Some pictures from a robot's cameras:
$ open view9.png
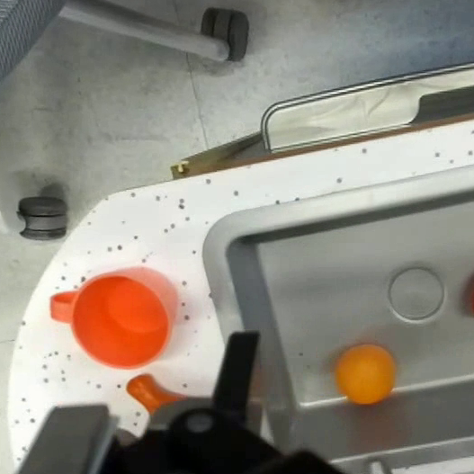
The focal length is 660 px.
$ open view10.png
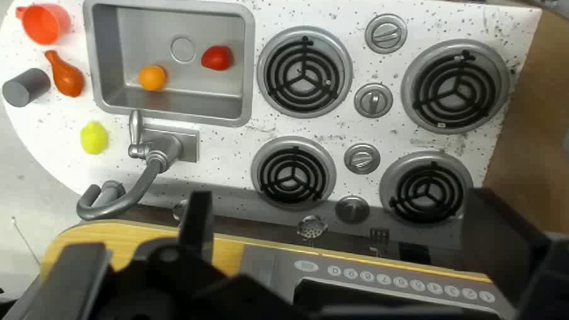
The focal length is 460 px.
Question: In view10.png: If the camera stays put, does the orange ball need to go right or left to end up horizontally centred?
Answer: Right.

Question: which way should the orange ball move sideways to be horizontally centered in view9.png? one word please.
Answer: Left.

